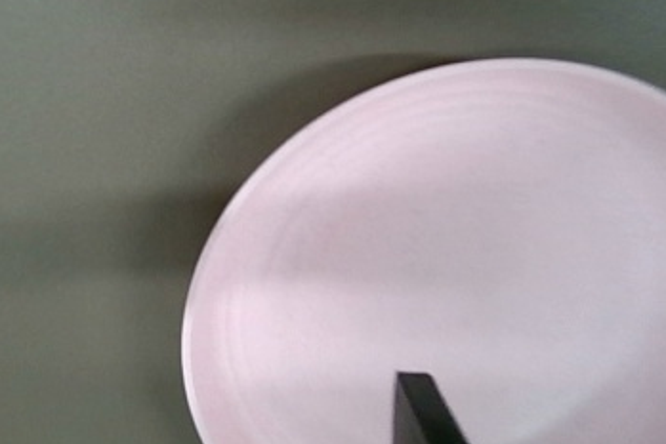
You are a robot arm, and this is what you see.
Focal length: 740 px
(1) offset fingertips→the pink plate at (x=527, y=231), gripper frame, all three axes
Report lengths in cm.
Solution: right by 11.3 centimetres / up by 2.2 centimetres / forward by 9.3 centimetres
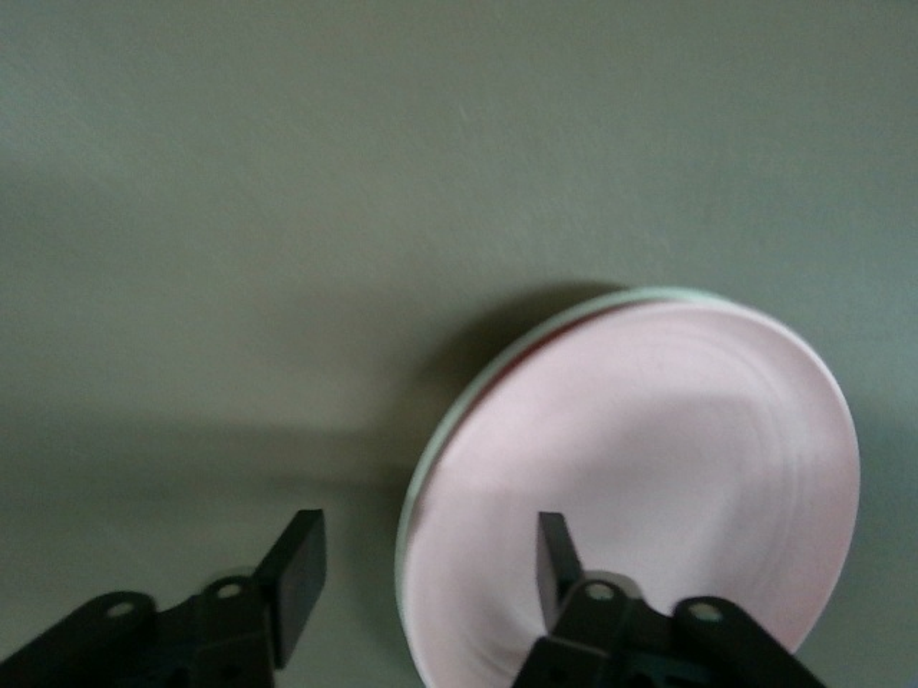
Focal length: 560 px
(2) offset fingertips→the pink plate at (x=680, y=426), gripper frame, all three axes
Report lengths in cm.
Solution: right by 9.5 centimetres / up by 2.8 centimetres / forward by 5.4 centimetres
